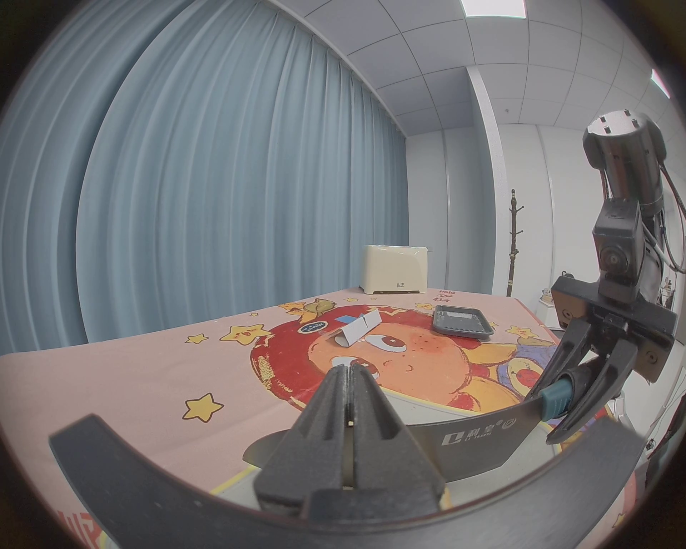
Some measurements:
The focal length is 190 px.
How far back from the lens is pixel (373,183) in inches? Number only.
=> 69.6
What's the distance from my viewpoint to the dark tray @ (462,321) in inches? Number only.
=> 12.9
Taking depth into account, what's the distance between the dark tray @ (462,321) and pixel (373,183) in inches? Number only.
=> 69.4
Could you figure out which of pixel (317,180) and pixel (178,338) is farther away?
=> pixel (317,180)
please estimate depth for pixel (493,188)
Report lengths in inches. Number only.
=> 48.0
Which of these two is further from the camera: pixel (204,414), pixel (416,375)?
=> pixel (416,375)
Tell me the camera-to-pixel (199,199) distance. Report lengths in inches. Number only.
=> 25.3
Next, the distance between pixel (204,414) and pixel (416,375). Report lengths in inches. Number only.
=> 8.4
